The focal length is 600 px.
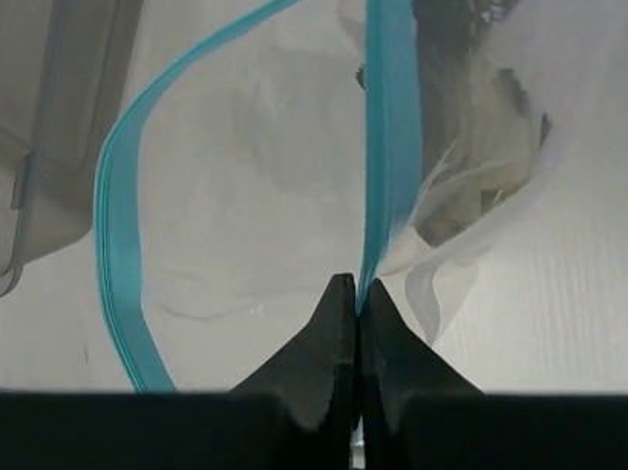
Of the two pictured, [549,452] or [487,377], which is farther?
[487,377]

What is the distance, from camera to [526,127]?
0.297m

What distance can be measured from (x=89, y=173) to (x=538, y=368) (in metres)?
0.356

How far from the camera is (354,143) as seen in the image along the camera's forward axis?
0.330 meters

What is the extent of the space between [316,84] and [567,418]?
320 millimetres

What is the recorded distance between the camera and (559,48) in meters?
0.285

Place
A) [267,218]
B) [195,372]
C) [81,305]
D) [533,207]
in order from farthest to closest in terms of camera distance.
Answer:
[81,305], [195,372], [267,218], [533,207]

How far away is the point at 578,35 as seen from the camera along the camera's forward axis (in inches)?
11.05

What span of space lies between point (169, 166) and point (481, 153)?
0.217 meters

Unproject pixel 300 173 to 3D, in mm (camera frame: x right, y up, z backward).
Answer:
(-7, 37, -362)

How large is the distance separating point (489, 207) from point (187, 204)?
0.681 feet

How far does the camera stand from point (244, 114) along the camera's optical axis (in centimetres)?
37.6

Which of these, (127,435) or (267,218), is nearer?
(127,435)

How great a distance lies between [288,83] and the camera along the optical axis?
351 millimetres

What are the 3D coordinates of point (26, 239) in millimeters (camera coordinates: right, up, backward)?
(-185, -3, -402)

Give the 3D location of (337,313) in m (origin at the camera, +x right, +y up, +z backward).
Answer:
(0.005, -0.015, -0.118)

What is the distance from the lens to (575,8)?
0.914 feet

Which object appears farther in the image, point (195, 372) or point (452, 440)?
point (195, 372)

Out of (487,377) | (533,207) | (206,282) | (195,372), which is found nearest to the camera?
(533,207)

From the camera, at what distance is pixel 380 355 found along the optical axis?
95 mm

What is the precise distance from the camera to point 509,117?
297 millimetres

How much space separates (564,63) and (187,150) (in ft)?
0.795

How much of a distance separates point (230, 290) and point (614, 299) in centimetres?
24.4
